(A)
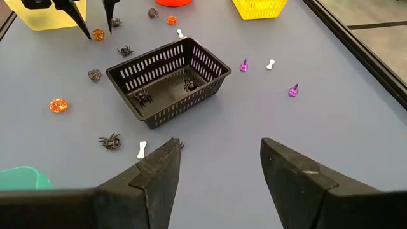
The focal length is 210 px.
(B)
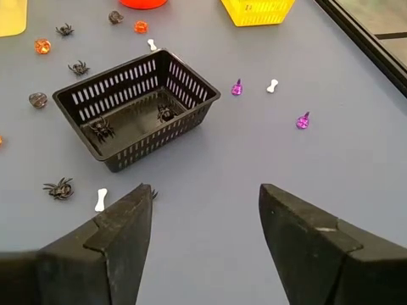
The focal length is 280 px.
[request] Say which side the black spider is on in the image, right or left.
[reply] left
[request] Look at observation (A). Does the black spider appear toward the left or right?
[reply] left
